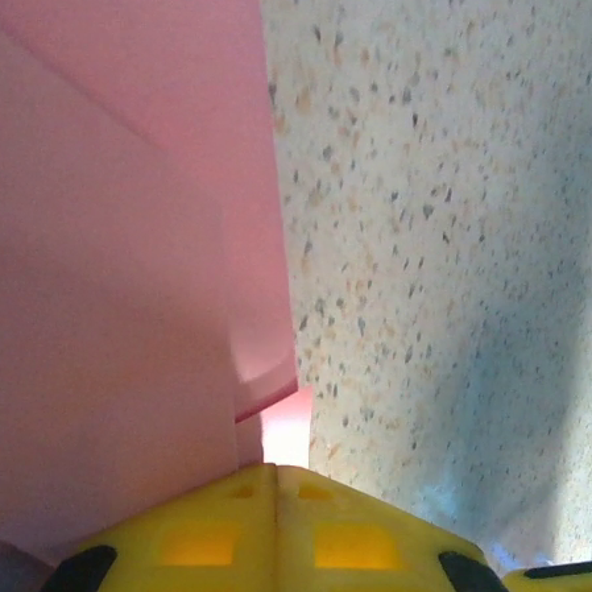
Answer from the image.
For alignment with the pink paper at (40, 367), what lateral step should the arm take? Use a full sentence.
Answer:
The arm's lateral step to align the jaws with the pink paper at (40, 367) is 2.8 centimeters to the left.
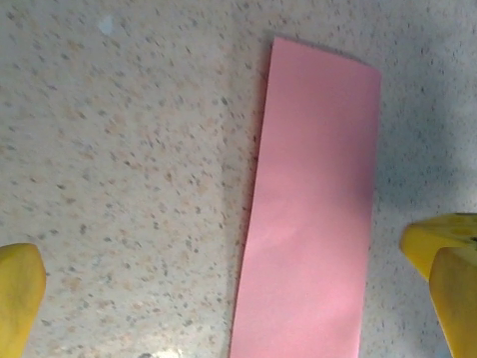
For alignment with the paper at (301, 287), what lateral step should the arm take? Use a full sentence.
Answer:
The arm's lateral step to align the jaws with the paper at (301, 287) is 4.3 centimeters to the right.
